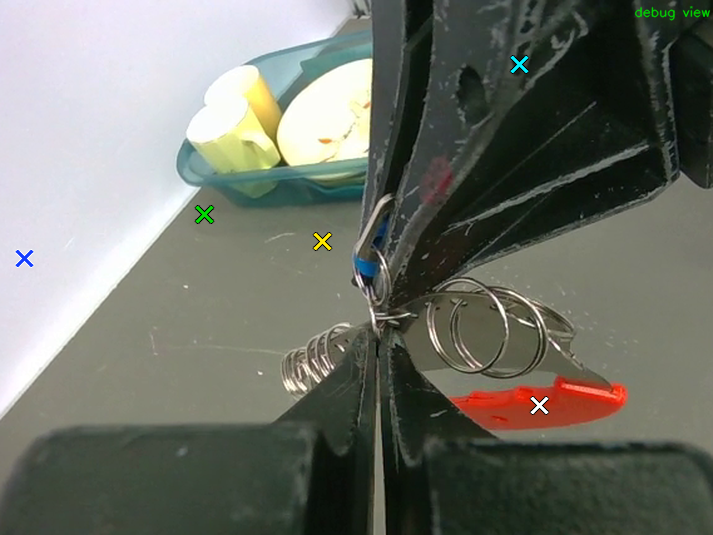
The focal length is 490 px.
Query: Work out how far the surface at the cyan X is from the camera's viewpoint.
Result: 64 mm
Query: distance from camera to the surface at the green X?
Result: 695 mm
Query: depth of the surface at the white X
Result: 152 mm
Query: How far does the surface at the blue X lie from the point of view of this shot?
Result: 616 mm
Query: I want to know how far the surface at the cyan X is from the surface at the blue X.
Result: 700 mm
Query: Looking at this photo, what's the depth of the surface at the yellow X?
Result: 577 mm
